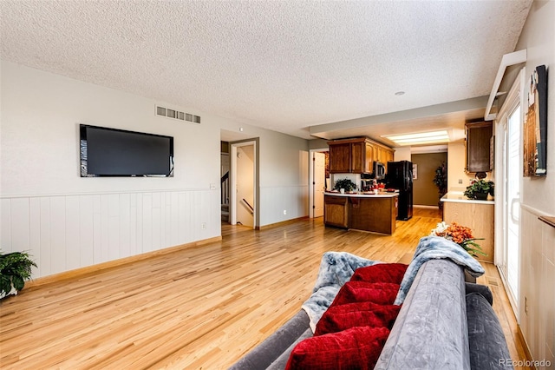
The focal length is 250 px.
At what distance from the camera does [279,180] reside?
259 inches

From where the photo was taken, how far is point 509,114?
273 centimetres

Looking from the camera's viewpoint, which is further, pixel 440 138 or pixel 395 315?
pixel 440 138

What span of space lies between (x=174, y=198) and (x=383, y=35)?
375 centimetres

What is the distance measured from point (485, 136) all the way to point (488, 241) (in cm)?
169

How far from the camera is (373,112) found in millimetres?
4539

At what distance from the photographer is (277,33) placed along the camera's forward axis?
2.15 metres

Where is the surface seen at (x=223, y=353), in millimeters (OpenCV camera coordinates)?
(-388, 1202, 1766)

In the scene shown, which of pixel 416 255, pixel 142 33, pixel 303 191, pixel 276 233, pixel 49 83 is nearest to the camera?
pixel 416 255

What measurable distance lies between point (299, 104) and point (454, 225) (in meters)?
2.89

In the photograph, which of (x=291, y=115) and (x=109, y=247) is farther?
(x=291, y=115)

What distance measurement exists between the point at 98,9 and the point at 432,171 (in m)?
11.0

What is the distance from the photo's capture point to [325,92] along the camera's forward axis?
356 centimetres

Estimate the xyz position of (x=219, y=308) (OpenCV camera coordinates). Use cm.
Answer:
(-55, 118, 236)

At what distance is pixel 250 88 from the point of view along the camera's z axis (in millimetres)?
3408

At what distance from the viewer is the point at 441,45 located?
2.34 m

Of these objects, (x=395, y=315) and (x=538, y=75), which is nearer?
(x=395, y=315)

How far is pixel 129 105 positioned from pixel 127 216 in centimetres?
165

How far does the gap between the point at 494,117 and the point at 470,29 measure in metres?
2.14

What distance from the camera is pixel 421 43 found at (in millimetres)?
2312

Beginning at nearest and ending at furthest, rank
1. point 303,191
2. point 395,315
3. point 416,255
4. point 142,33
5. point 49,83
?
point 395,315 → point 416,255 → point 142,33 → point 49,83 → point 303,191

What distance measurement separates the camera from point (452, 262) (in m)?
1.18

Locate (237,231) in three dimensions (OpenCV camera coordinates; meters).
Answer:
(-0.95, 1.10, 5.83)
